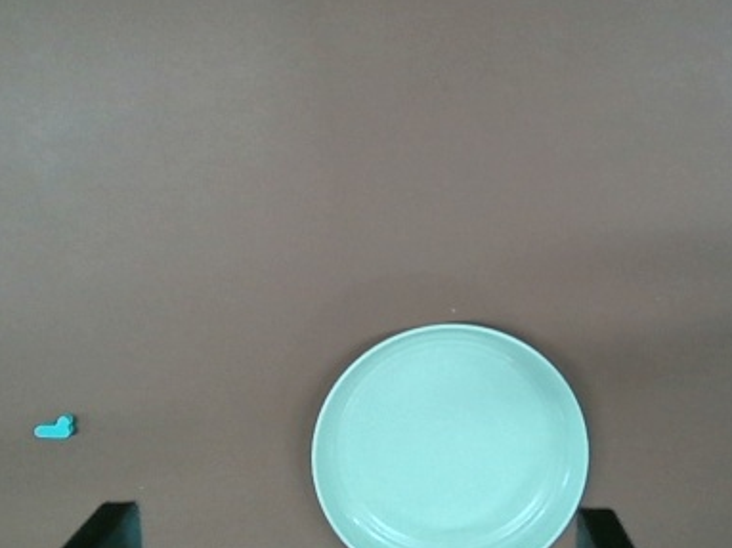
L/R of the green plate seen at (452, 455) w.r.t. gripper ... Right
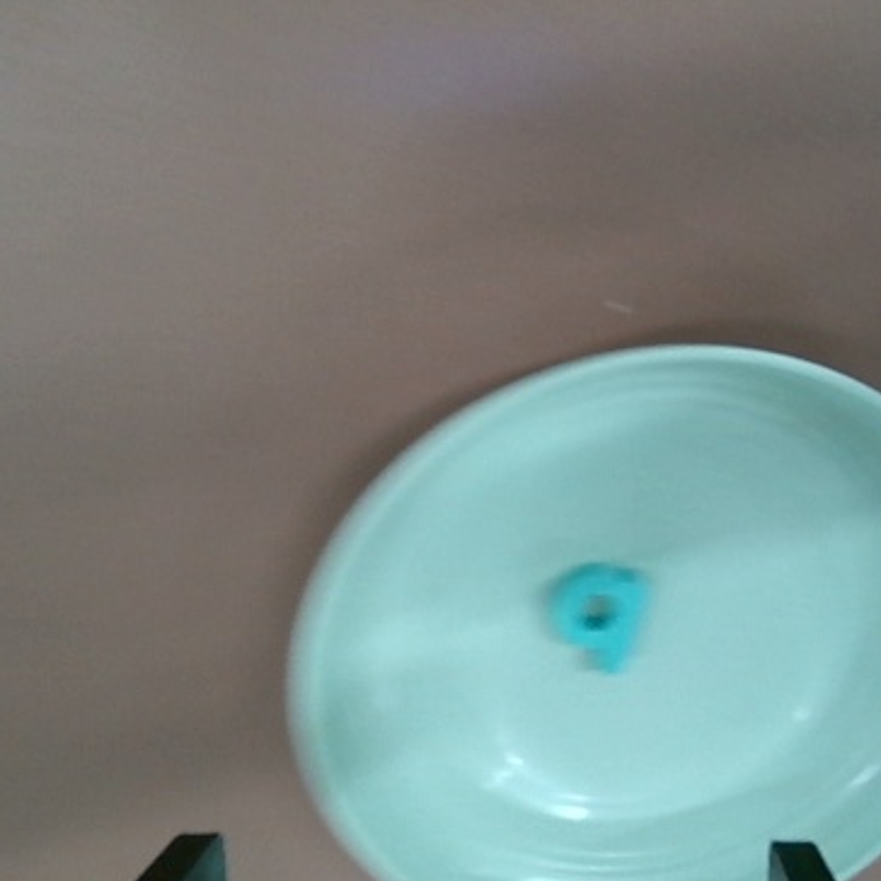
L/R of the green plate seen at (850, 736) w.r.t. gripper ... Right
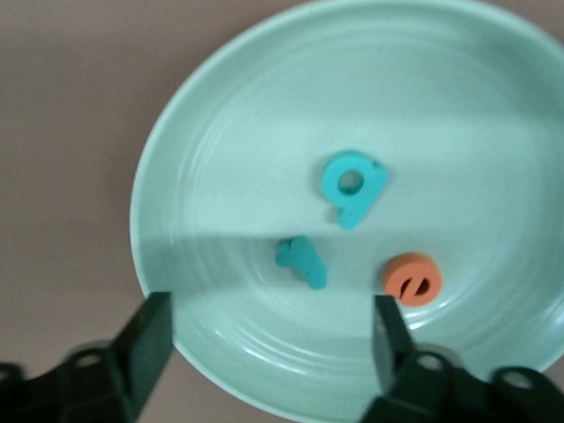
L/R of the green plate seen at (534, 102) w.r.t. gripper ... Right
